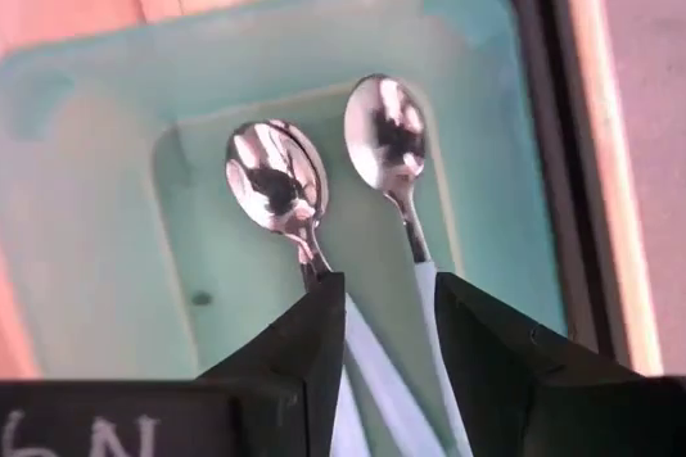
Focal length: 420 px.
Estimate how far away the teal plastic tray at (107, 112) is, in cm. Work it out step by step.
Actual size ≈ 21.2 cm
Edges: (9, 273), (539, 182)
Apparent size = √((539 − 9)² + (273 − 182)²) = 538 px
Depth = focal length × actual size ÷ apparent size = 420 × 21.2 ÷ 538 = 16.6 cm
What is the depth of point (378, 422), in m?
0.166
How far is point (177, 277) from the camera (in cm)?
16.4
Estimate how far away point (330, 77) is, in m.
0.161
